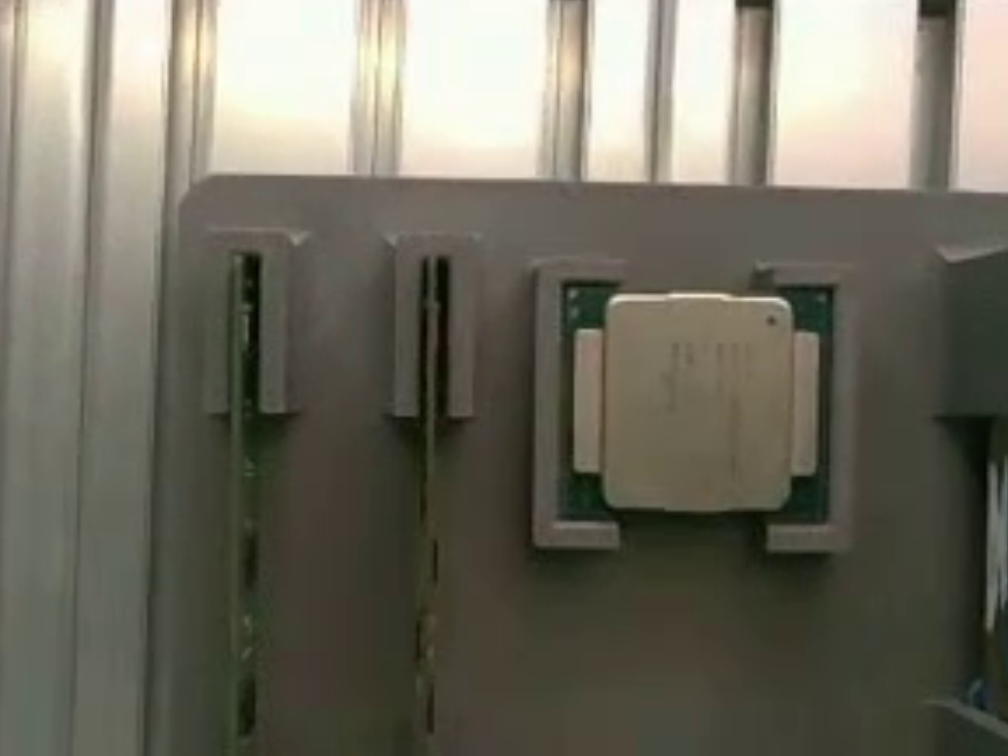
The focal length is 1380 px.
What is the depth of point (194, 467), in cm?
29.0
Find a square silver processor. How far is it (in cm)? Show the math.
Location: (698, 393)
Endpoints: (698, 295), (698, 512)
Size in the image = 512 − 295 = 217 px
Real size ≈ 4.3 cm
Distance = focal length × real size ÷ size in the image = 1380 × 4.3 ÷ 217 = 27.3 cm
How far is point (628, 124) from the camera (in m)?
0.29
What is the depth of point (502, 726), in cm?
28.7
